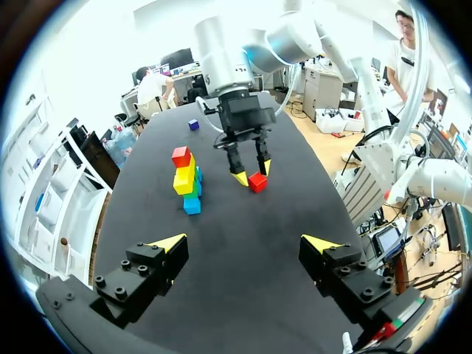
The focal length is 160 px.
true width of the small red cube at (258, 181)	42 mm
the small red cube at (258, 181) camera range	345 mm
measured depth of the purple cube at (194, 125)	557 mm
distance between the small red cube at (258, 181) and the purple cube at (194, 125)	375 mm
